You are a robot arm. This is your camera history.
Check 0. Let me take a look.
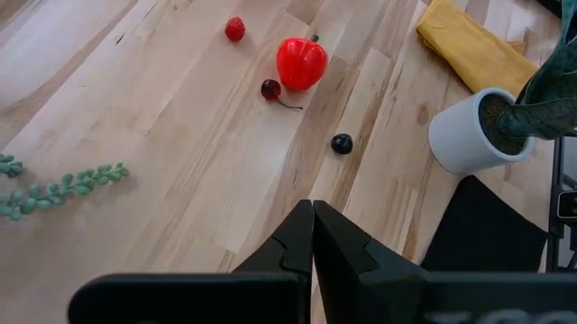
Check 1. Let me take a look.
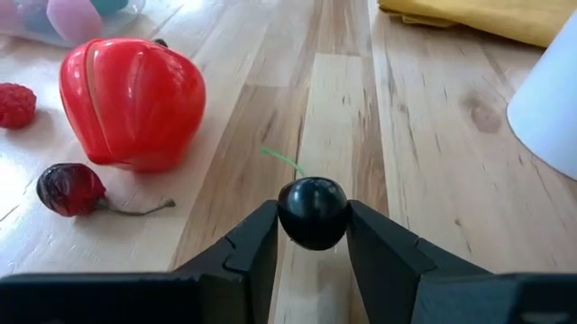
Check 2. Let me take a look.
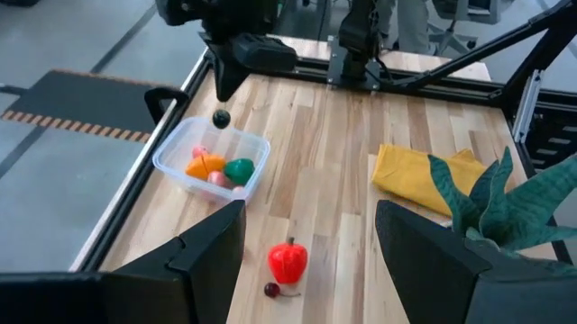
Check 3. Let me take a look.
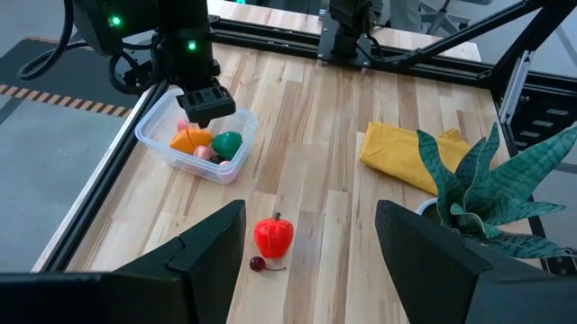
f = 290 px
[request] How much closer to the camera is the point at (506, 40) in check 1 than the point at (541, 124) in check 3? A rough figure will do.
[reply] 479 mm
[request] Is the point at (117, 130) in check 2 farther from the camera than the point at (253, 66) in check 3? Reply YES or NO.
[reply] YES
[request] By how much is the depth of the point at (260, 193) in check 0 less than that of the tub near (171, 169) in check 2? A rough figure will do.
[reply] 172 mm
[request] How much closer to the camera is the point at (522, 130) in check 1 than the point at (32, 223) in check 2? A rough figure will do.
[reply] 1282 mm
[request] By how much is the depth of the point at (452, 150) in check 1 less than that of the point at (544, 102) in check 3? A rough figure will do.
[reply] 519 mm
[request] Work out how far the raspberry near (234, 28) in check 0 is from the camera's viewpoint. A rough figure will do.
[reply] about 329 mm
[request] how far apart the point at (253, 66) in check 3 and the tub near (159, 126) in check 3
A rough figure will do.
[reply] about 272 mm
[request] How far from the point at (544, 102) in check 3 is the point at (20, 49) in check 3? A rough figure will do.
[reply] about 2747 mm
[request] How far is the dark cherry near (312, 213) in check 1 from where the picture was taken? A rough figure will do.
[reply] about 94 mm
